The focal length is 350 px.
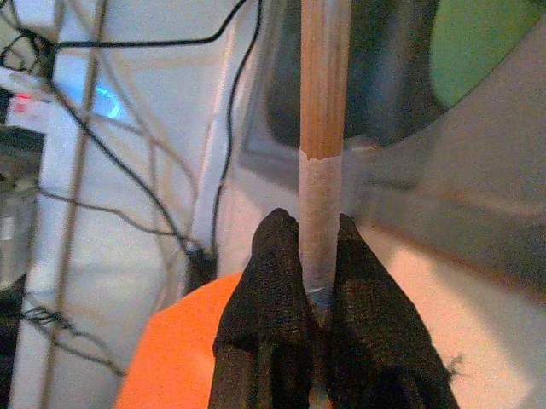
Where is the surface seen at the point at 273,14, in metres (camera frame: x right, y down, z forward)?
(-0.002, -0.244, 0.434)

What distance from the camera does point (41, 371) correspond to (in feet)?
1.627

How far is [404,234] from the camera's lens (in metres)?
0.148

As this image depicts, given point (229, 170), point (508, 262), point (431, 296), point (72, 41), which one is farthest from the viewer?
point (229, 170)

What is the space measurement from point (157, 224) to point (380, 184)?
406 mm

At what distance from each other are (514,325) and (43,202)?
501mm

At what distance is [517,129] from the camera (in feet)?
0.354

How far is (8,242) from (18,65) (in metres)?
0.267

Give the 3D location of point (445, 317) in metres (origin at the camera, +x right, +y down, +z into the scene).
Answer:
(0.063, 0.041, 0.125)

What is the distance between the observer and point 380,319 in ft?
0.198

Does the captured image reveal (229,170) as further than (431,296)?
Yes

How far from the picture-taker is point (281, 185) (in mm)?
311

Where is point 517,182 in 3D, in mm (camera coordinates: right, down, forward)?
(75, -7, 105)

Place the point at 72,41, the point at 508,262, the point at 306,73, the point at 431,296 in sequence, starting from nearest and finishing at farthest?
the point at 306,73
the point at 508,262
the point at 431,296
the point at 72,41

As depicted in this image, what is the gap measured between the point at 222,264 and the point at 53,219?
22.7 centimetres

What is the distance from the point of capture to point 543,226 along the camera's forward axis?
0.096m

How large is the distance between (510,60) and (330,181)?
3.78 inches

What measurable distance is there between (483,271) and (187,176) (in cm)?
45.3

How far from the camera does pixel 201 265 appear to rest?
0.487 meters

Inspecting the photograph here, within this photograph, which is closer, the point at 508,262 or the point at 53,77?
the point at 508,262

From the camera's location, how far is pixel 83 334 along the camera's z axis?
1.680ft

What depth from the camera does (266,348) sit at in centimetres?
5.7

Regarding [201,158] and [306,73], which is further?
[201,158]
